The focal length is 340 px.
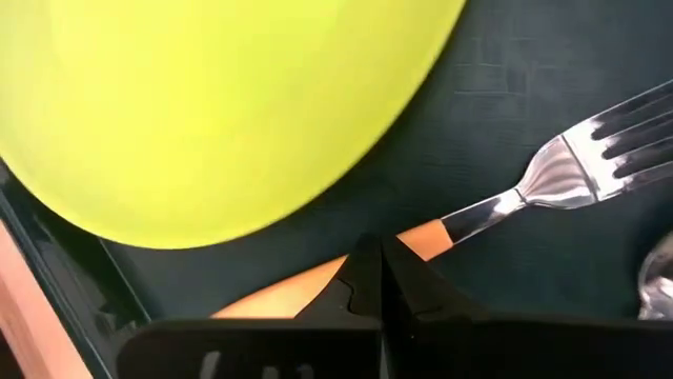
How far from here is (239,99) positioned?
0.125 m

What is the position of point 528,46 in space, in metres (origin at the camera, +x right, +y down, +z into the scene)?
(0.058, -0.045, 0.105)

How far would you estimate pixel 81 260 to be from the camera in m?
0.168

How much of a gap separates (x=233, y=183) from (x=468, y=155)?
8.1 cm

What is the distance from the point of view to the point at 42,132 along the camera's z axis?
0.150m

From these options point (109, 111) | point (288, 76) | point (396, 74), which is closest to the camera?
point (396, 74)

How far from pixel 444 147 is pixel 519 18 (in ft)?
0.147

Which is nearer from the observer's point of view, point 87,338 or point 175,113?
point 175,113

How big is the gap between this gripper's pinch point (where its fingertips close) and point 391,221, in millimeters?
17

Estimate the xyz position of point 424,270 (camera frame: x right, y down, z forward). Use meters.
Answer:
(0.019, 0.018, 0.079)

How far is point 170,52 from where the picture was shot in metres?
0.137

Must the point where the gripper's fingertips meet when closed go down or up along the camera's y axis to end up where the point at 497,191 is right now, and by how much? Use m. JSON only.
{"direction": "up", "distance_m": 0.019}

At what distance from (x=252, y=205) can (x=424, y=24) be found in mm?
75

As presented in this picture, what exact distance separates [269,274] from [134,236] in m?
0.055

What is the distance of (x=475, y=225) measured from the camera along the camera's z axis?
111 mm

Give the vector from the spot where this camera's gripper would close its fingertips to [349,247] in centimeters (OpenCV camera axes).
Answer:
(-0.7, 0.2, 1.9)

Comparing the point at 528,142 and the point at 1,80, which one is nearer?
the point at 528,142

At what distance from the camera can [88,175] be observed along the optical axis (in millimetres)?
146

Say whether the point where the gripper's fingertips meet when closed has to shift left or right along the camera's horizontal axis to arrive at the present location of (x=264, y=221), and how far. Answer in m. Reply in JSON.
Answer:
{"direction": "left", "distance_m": 0.035}

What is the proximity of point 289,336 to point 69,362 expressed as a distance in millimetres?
212

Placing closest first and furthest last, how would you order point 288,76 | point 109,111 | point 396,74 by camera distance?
point 396,74 < point 288,76 < point 109,111

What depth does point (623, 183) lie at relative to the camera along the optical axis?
98 mm

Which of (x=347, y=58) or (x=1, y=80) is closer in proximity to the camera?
(x=347, y=58)

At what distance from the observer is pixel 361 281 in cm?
7.3

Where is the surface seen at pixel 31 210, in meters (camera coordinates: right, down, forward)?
(-0.155, 0.009, 0.171)

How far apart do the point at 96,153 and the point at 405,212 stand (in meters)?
0.134

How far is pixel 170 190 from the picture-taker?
133 mm
